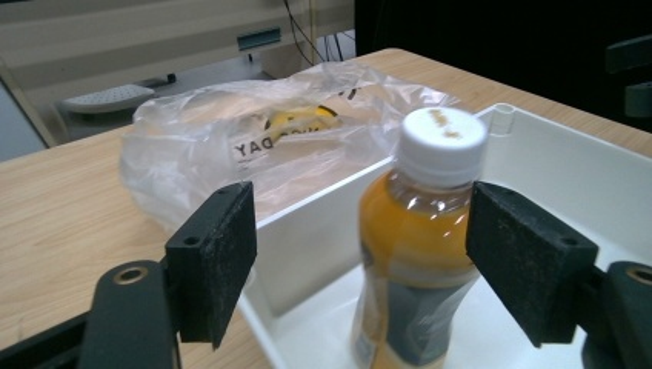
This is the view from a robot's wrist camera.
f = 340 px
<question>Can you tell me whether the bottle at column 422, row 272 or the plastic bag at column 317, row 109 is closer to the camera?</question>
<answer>bottle</answer>
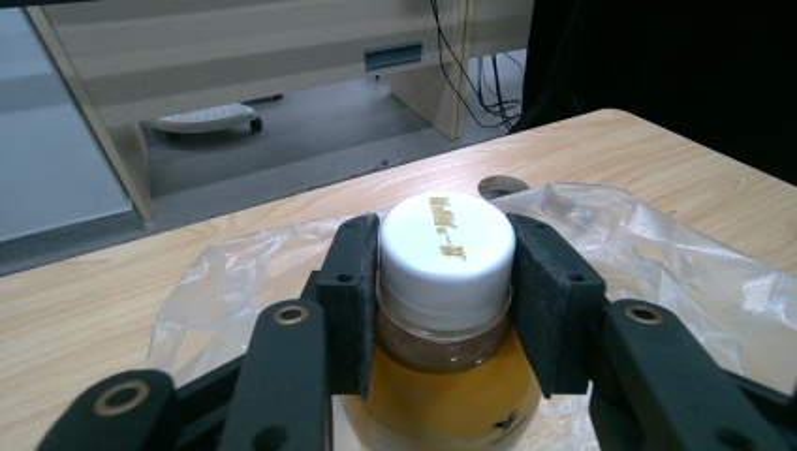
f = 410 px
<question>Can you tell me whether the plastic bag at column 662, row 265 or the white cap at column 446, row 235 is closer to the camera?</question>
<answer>white cap</answer>
